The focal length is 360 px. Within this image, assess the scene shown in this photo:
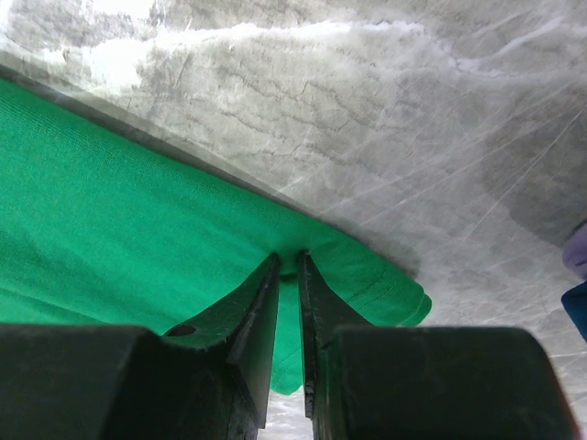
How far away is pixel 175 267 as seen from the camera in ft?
0.490

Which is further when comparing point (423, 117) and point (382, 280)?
point (382, 280)

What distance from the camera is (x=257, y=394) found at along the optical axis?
0.091 m

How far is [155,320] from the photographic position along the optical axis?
0.577 feet

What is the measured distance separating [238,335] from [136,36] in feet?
0.262

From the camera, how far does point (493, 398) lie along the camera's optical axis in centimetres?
3.0

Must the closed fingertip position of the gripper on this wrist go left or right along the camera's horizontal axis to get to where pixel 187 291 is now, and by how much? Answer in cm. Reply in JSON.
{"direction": "left", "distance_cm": 4.5}

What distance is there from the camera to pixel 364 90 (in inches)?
3.95

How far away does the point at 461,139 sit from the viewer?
11.0 centimetres

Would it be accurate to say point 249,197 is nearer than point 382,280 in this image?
Yes

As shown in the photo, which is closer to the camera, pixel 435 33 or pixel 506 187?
pixel 435 33

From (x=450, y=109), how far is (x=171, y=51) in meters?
0.079

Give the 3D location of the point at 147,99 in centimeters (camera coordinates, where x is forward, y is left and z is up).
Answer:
(10.5, 4.5, 3.5)

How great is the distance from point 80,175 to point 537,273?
0.594 ft

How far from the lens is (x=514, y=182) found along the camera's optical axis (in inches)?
4.71

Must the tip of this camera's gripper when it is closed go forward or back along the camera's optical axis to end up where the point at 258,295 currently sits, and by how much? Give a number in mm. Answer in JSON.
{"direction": "back", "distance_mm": 49}

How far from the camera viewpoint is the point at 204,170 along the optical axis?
122 mm

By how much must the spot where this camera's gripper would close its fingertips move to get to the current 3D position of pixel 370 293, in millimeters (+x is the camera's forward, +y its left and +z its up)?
(6, -35, -14)

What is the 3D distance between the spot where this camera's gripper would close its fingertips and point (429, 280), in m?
0.062

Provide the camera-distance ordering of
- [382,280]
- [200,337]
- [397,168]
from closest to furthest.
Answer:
[200,337]
[397,168]
[382,280]

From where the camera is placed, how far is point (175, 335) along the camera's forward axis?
2.85 inches

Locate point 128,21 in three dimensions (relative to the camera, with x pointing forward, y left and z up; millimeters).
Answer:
(91, 44, 50)

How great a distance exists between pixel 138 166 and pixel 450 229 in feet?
0.372

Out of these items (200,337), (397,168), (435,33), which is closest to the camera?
(200,337)

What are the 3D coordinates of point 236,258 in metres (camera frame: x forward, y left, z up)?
(0.145, 0.026, -0.016)

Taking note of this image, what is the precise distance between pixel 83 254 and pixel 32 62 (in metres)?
0.076

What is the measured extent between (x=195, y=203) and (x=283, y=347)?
0.329 feet
